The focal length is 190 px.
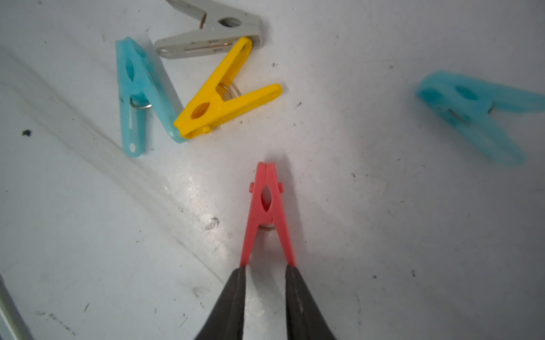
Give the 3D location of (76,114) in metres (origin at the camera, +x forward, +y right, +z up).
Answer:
(0.111, -0.111, 0.030)

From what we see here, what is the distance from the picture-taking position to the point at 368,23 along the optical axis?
0.327ft

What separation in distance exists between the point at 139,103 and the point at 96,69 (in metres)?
0.033

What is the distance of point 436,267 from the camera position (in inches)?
3.99

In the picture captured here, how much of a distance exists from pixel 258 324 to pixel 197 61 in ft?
0.466

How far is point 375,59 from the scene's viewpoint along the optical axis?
100 millimetres

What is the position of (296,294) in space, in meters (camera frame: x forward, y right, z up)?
(0.075, 0.012, -0.046)

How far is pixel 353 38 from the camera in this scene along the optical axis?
10.0 centimetres

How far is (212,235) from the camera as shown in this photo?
0.108 metres

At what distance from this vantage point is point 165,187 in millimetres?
109

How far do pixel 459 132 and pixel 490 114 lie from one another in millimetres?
14

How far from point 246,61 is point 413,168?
0.342 feet

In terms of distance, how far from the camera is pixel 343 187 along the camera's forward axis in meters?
0.103

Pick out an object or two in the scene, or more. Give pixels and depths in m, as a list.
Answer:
- teal peg (138, 97): 0.104 m
- tabletop (383, 236): 0.102 m
- grey peg (212, 32): 0.099 m
- yellow peg (213, 108): 0.097 m
- red peg (266, 212): 0.099 m

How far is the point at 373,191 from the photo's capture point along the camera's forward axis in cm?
10.2
